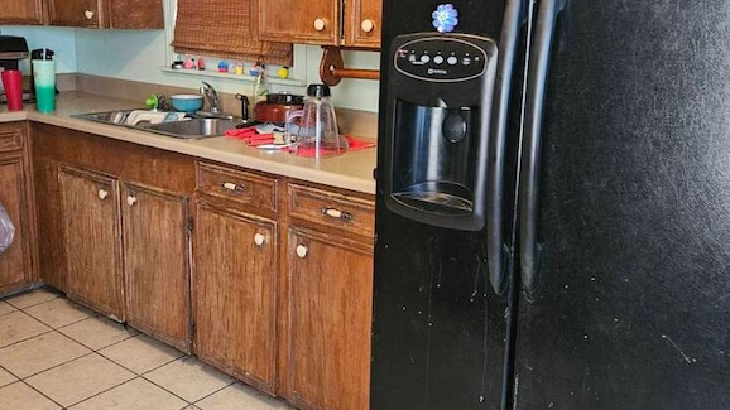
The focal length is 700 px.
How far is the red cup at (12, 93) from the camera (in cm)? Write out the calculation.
Endpoints: (11, 69), (15, 111)
True size ~ 20.6 cm
Apparent size = sqrt((15 - 11)**2 + (111 - 69)**2) = 42 px
Depth = focal length * true size / apparent size = 700 * 20.6 / 42 = 343.3 cm
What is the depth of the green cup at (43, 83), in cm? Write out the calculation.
Endpoints: (43, 59), (45, 113)
True size ~ 26.1 cm
Apparent size = sqrt((45 - 43)**2 + (113 - 59)**2) = 54 px
Depth = focal length * true size / apparent size = 700 * 26.1 / 54 = 338.3 cm
